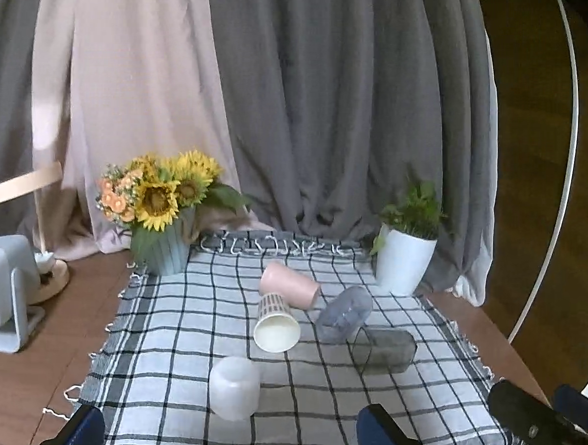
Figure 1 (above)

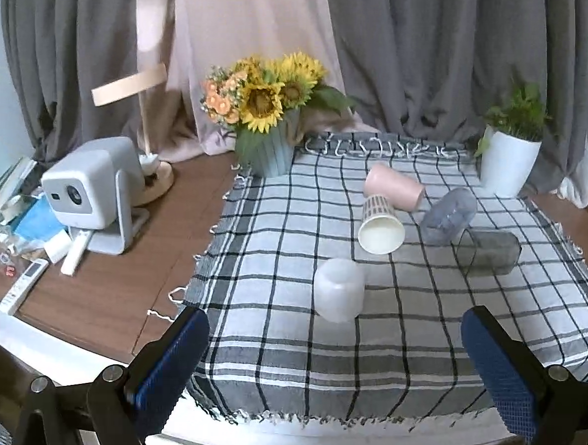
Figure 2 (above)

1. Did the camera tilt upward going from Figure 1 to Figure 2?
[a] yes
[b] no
b
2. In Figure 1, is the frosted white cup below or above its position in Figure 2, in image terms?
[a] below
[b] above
a
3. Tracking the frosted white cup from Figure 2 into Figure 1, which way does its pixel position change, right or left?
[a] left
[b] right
a
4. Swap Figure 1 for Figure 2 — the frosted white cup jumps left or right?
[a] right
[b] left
a
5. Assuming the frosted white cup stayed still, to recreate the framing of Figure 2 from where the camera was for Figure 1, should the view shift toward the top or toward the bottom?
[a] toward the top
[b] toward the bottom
b
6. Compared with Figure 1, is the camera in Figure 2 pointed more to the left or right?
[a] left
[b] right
a
